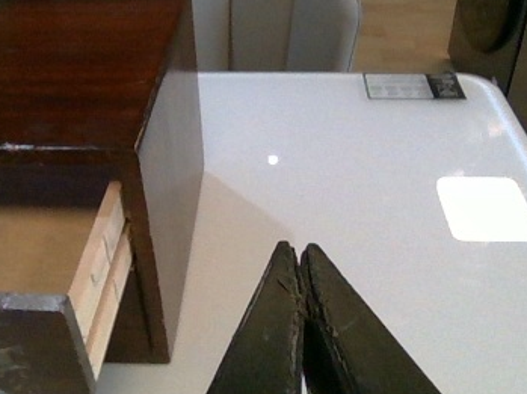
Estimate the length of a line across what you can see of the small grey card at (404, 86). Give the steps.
Actual size ~ 13.4 cm
Edge pixels: (366, 86), (459, 86)
Size in pixels = 459 - 366 = 93 px
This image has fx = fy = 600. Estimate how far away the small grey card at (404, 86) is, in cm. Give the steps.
Depth = focal length * actual size / size in pixels = 600 * 13.4 / 93 = 86.5 cm
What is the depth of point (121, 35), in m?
0.492
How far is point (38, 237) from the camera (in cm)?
41.9
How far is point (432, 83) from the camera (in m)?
0.867
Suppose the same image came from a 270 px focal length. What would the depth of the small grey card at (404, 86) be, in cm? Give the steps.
Depth = focal length * actual size / size in pixels = 270 * 13.4 / 93 = 38.9 cm
